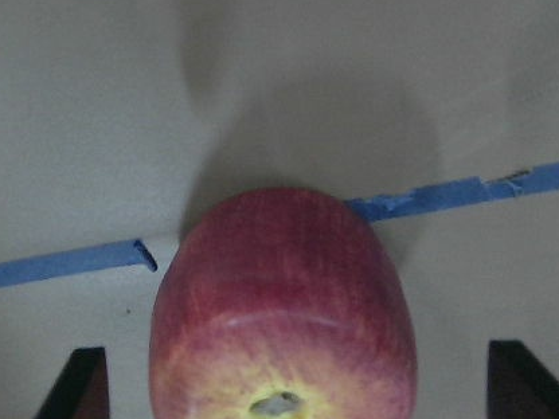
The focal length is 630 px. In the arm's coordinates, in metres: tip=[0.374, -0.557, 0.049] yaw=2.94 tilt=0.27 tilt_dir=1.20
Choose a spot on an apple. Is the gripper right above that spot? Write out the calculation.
Apple: pixel (278, 327)
Where the gripper would land: (293, 357)
Gap right in the image ≈ -0.004 m
Gap up in the image ≈ 0.015 m
Image right, in the arm's axes = (cos(yaw), sin(yaw)) = (cos(2.94), sin(2.94)) = (-0.980, 0.200)
Image up, in the arm's axes = (-sin(yaw), cos(yaw)) = (-0.200, -0.980)
Move = gap right * image right + gap up * image up = -0.004 * (-0.980, 0.200) + 0.015 * (-0.200, -0.980) = (0.001, -0.015) m
Target = tip + move = (0.374, -0.557) + (0.001, -0.015) = (0.375, -0.572) m
Distance to move = sqrt(0.001^2 + (-0.015)^2) = 0.015 m
Lined up (within 0.02 m)? 0.015 < 0.02, so yes
